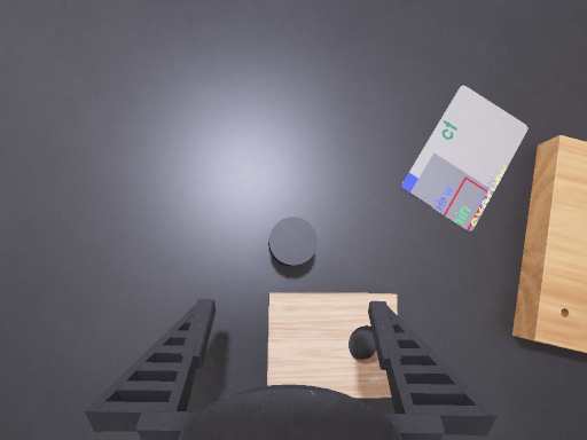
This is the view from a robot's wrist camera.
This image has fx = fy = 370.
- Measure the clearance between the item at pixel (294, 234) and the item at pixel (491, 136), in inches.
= 2.6
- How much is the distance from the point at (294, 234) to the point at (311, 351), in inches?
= 2.6
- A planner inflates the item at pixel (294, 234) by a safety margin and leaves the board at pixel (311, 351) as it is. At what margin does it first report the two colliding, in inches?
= 0.6
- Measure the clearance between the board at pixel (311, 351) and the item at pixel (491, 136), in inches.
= 2.4
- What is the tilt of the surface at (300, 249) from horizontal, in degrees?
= 0
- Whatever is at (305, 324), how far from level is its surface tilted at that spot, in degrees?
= 0
